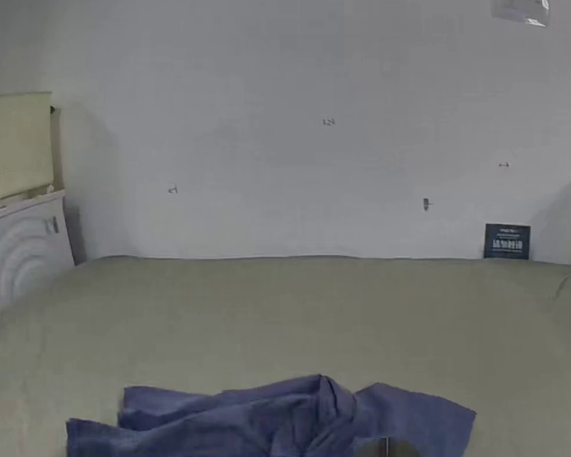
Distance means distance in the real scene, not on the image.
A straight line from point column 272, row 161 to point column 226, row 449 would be 1.010 m long.
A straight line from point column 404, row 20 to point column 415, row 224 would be 0.735 m long.
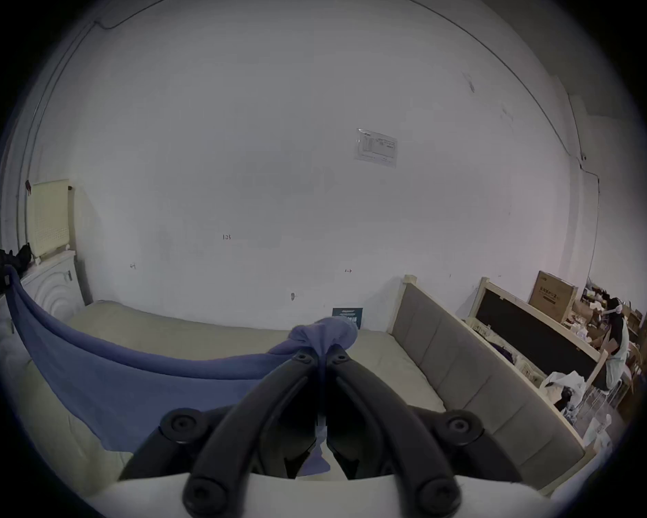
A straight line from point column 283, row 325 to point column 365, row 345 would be 0.451 m long.
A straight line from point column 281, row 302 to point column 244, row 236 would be 0.382 m long.
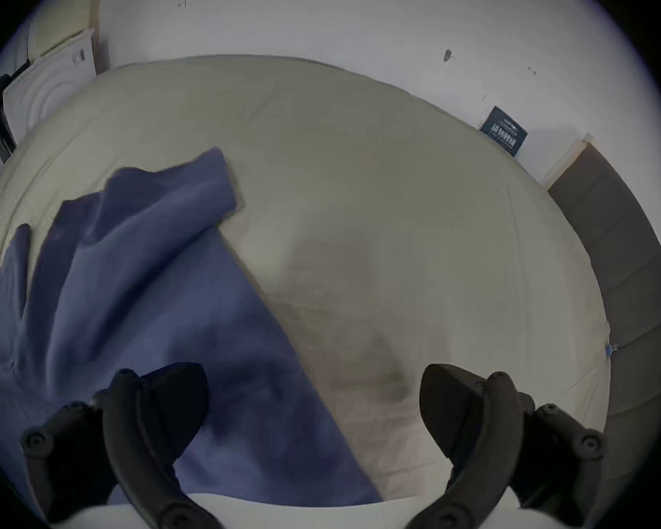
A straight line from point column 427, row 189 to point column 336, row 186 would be 0.101 m long.
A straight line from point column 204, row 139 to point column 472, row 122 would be 0.802 m long.
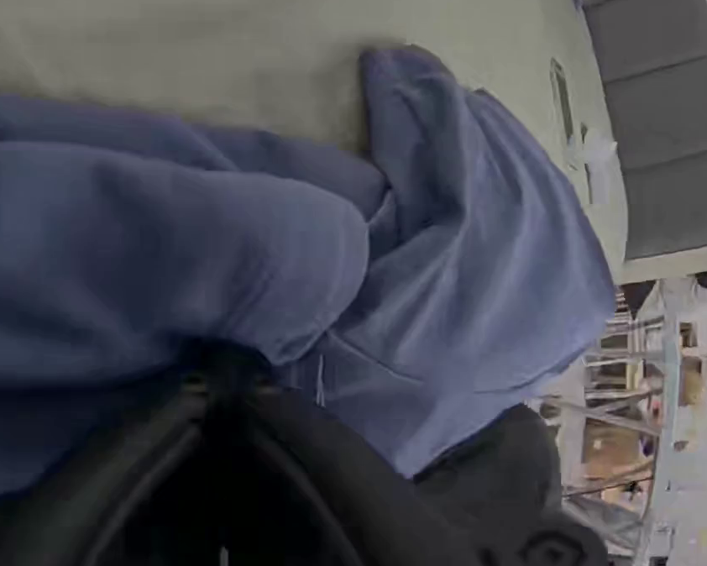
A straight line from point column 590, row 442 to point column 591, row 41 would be 2.968 m long.
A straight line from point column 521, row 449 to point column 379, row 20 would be 0.288 m long.
